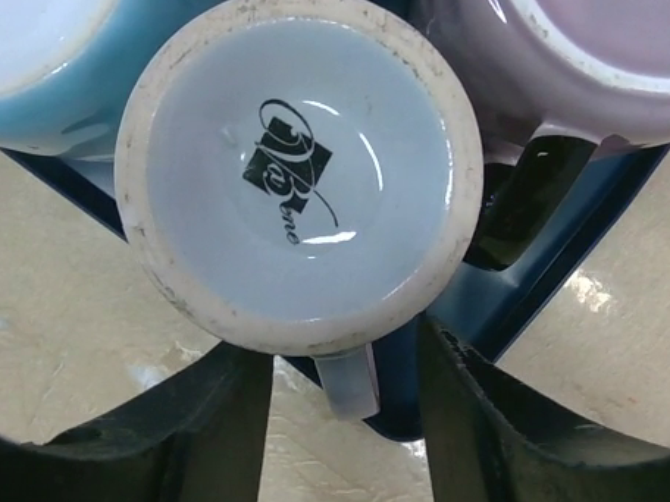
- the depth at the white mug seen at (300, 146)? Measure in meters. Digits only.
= 0.108
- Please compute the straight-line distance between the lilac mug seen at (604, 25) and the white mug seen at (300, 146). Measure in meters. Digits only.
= 0.061
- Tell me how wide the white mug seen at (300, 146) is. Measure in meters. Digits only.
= 0.066
